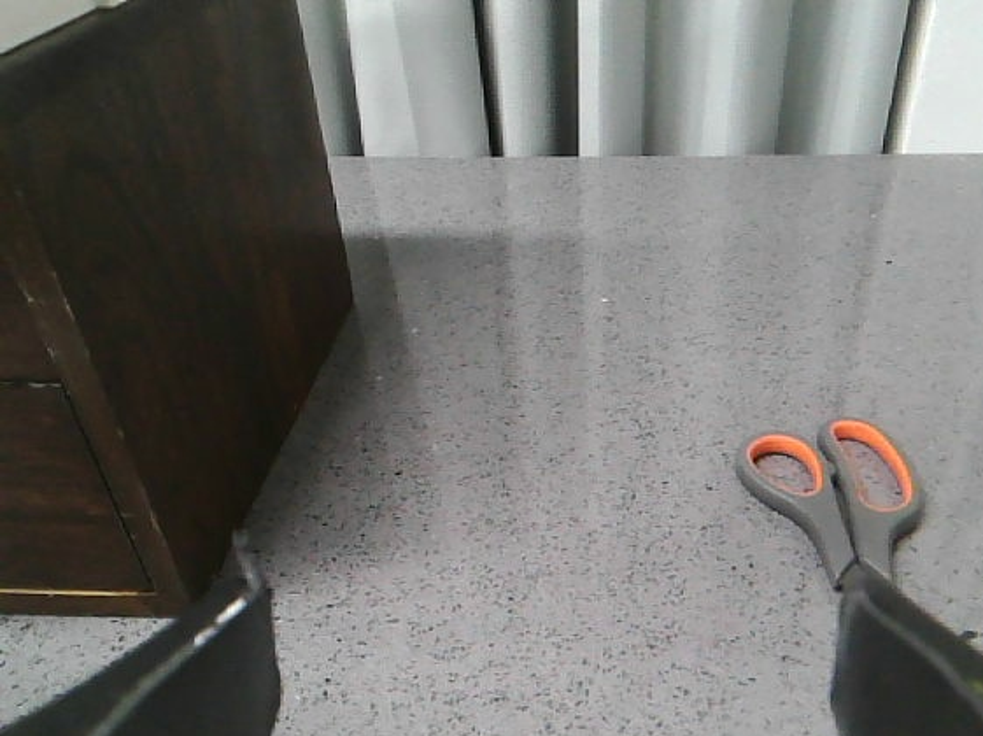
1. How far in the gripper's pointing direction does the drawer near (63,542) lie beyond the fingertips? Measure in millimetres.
184 millimetres
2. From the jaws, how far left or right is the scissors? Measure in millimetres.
Right 122 millimetres
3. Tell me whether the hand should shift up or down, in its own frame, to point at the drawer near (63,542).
Down
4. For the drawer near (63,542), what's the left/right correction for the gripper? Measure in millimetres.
Left 183 millimetres
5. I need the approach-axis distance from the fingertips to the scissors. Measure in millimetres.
221 millimetres
